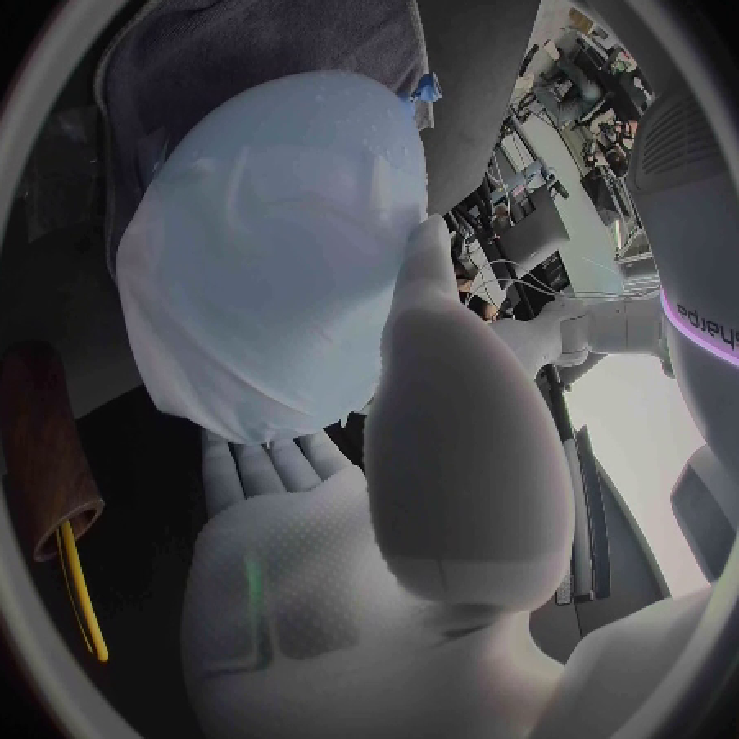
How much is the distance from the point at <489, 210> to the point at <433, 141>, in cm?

Approximately 52.7 cm.

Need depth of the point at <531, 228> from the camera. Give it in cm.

Approximately 96.4 cm.

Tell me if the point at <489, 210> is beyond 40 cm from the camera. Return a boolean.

True

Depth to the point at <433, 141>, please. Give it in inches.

Approximately 9.9 in.

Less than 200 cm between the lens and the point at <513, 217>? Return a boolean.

True

